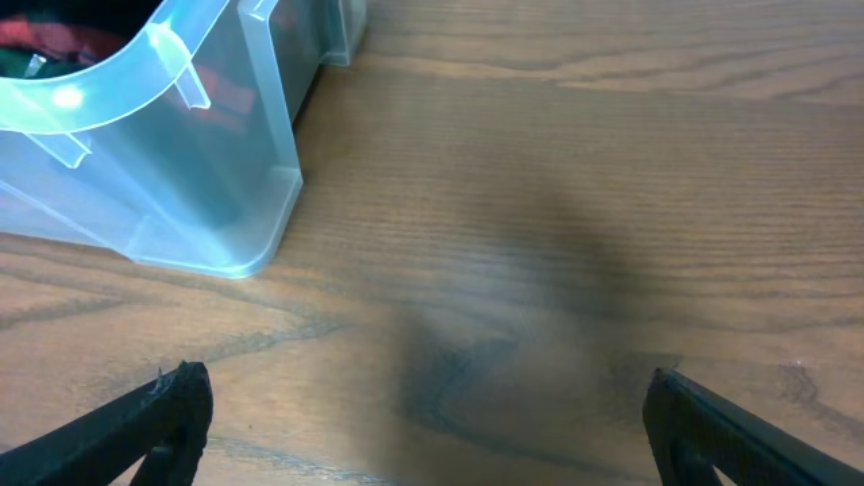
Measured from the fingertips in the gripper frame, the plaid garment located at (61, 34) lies 169 millimetres left, 75 millimetres up and 148 millimetres forward.
